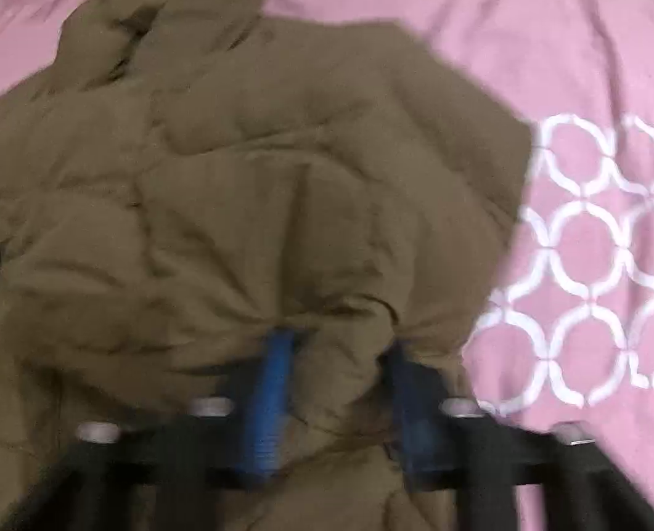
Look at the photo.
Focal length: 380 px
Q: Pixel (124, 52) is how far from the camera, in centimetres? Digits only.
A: 22.5
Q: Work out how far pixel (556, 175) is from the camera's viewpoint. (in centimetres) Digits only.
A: 20.3
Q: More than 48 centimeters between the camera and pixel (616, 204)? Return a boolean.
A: false
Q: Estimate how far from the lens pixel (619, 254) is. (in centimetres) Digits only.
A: 18.7
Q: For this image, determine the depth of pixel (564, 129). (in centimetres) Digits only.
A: 20.8
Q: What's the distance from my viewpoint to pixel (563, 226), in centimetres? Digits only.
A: 19.7
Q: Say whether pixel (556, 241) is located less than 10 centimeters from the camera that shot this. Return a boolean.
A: false
